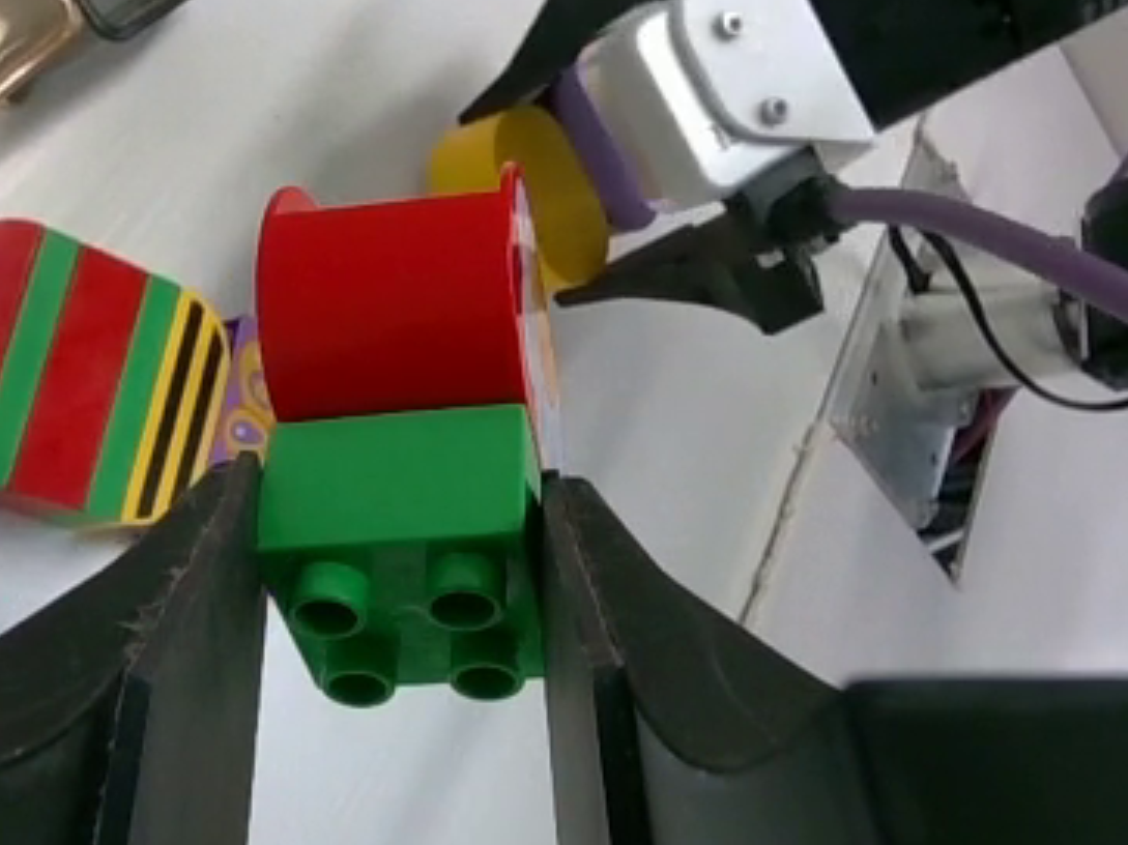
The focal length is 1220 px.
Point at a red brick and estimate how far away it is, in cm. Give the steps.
Location: (393, 302)
Edge pixels: (256, 298), (529, 293)
Size in pixels = sqrt((529 - 256)^2 + (298 - 293)^2) = 273 px
Physical size ≈ 3.4 cm
Distance = focal length * physical size / size in pixels = 1220 * 3.4 / 273 = 15.2 cm
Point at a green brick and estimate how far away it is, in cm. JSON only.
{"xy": [393, 489], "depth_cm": 14.0}
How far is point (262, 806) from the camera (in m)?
0.34
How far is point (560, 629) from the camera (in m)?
0.11
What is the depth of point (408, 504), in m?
0.14
